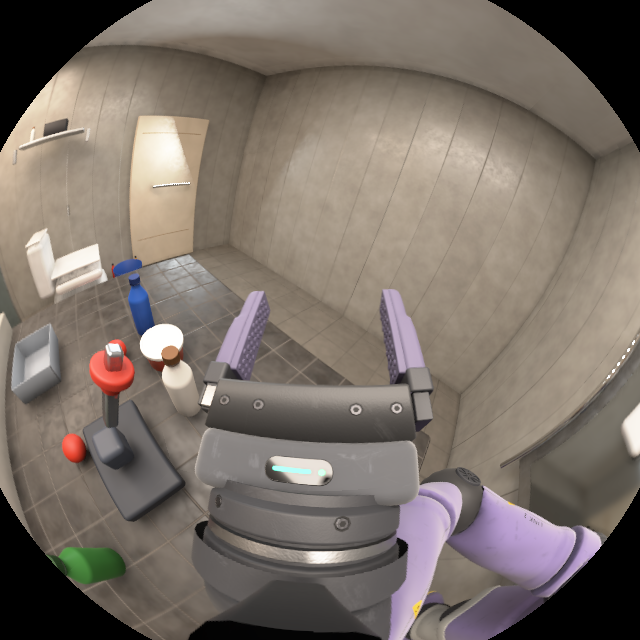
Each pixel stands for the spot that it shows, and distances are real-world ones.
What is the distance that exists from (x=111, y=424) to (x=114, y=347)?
110 millimetres

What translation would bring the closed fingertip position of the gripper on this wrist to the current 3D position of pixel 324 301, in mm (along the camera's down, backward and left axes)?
(-189, -2225, -47)

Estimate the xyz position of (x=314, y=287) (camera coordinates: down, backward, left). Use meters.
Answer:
(-0.355, -2.361, 0.060)

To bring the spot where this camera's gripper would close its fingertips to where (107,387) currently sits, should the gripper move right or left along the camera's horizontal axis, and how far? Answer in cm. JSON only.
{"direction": "left", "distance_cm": 20.1}

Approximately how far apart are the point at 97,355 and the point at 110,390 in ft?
0.14

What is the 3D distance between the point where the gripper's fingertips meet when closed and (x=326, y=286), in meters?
2.16

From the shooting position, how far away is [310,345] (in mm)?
1794

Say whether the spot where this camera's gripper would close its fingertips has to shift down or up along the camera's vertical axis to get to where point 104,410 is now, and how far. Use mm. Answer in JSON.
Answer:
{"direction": "down", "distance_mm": 114}

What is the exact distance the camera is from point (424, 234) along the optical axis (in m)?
1.51

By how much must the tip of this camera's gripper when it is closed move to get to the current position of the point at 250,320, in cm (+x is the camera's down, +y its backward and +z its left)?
(1.2, 2.0, 3.8)

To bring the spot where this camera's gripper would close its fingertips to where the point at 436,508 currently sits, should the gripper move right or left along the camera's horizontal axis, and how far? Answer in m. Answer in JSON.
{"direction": "right", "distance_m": 0.082}

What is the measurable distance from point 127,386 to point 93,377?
39 mm

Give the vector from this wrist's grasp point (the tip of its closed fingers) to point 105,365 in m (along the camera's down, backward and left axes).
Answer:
(0.056, -0.005, 0.210)

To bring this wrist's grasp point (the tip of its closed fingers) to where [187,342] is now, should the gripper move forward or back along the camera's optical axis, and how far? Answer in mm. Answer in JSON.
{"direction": "forward", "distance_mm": 336}

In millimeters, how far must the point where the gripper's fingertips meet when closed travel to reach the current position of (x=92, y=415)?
509

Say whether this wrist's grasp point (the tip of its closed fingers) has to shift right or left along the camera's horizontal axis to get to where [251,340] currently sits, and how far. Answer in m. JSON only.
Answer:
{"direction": "left", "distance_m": 0.037}

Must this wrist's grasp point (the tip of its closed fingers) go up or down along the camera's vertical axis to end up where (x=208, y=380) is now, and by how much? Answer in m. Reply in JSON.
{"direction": "down", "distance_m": 0.038}

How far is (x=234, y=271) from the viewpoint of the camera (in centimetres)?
238.3

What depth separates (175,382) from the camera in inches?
10.59

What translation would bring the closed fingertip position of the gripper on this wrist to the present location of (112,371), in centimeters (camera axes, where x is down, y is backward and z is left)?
(6.2, -1.0, 20.5)
